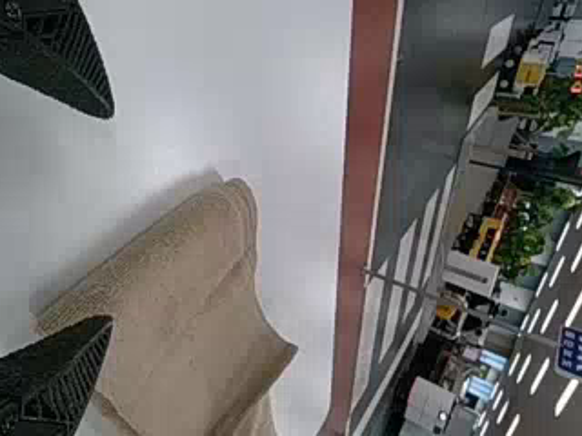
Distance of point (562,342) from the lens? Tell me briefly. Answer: 2.83 meters from the camera.
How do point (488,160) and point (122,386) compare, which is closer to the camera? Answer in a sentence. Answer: Point (122,386) is closer to the camera.
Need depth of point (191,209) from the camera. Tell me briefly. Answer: Around 0.29 meters.
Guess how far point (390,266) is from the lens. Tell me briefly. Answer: Roughly 4.25 meters.
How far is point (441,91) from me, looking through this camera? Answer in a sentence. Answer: It's 4.05 meters away.
